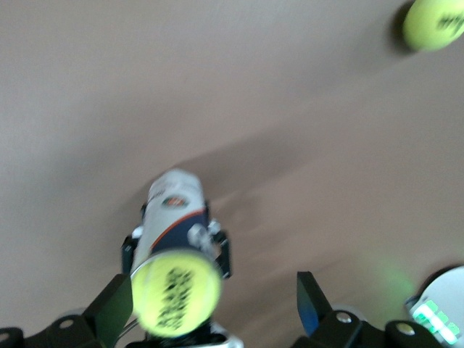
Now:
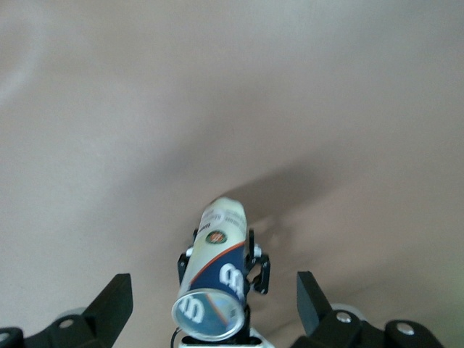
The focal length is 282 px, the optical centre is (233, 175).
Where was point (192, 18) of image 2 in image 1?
out of view
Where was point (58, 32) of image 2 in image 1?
out of view
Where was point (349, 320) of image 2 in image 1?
on the gripper
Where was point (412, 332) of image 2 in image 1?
on the gripper
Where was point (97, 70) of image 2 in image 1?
out of view
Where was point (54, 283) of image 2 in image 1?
out of view
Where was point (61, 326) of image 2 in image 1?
on the gripper
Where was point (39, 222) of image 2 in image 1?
out of view
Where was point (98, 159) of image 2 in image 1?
out of view
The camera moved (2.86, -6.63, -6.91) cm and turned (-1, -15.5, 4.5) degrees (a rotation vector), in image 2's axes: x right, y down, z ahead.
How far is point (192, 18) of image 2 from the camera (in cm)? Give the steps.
Match in image 1: out of view, so can't triangulate
Estimated depth ≈ 36.4 cm
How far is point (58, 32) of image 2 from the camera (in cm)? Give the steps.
Match in image 1: out of view, so can't triangulate
Estimated depth ≈ 38.0 cm
